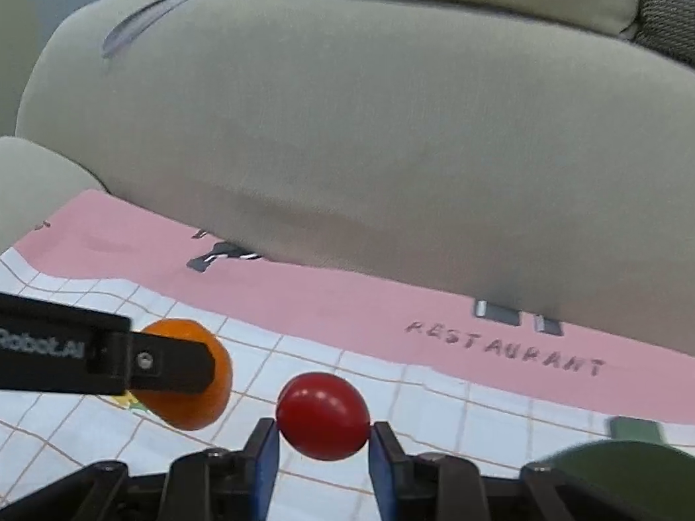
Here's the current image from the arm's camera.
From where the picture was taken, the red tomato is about one hundred thirty-four millimetres away.
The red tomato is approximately twenty-seven millimetres in width.
